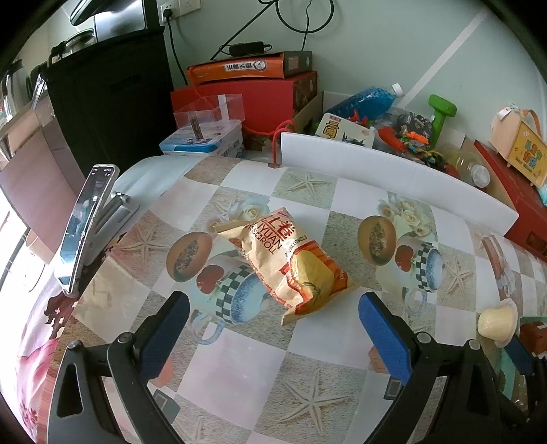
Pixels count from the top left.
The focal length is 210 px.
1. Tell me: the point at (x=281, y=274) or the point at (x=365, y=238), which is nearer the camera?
It's the point at (x=281, y=274).
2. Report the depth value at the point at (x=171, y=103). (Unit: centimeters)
Somewhere near 39.5 cm.
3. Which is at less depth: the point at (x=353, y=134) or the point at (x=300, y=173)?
The point at (x=300, y=173) is closer.
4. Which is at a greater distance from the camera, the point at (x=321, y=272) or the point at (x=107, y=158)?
The point at (x=107, y=158) is farther.
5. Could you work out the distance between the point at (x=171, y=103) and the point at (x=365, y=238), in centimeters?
51.1 cm or so.
